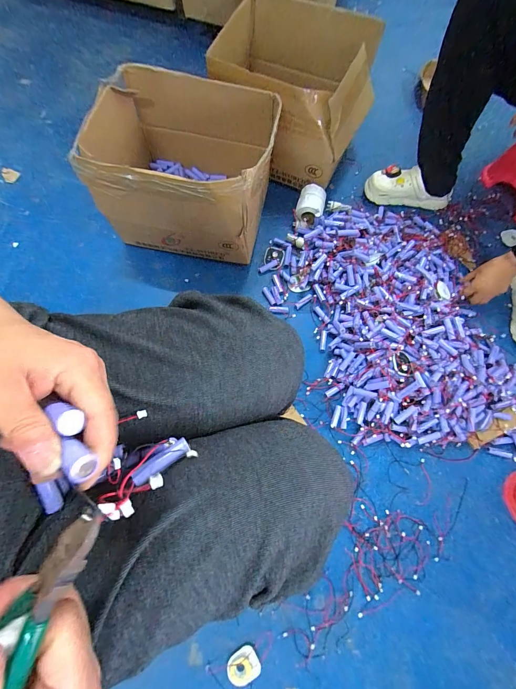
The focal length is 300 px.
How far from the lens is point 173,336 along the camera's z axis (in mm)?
264

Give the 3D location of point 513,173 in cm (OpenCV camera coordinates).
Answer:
(72.7, -48.7, 84.8)

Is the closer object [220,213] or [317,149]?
[220,213]

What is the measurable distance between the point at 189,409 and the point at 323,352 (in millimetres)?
513

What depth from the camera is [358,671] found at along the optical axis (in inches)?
21.81

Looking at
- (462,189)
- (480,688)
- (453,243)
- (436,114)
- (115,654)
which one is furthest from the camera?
(462,189)

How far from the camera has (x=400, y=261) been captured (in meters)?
0.761

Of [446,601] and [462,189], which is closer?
[446,601]

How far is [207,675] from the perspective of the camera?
543mm

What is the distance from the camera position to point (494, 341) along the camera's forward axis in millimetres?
728

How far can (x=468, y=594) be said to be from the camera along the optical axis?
1.951 ft

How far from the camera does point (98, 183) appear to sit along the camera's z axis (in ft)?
1.888

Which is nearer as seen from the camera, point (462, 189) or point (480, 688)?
point (480, 688)

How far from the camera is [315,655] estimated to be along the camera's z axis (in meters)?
0.561

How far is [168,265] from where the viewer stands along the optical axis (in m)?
0.777

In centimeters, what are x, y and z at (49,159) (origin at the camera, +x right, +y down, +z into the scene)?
(-59.3, -52.7, 84.8)

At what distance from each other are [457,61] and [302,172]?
0.372 m

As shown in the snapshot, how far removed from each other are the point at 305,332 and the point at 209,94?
566 mm

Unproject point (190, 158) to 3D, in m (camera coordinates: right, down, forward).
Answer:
(-0.181, -0.500, 0.799)

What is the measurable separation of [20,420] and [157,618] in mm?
169

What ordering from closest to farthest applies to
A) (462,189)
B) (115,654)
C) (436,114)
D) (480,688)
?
(115,654), (480,688), (436,114), (462,189)

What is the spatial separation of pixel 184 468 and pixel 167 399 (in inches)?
2.28

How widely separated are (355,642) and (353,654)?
0.017 meters
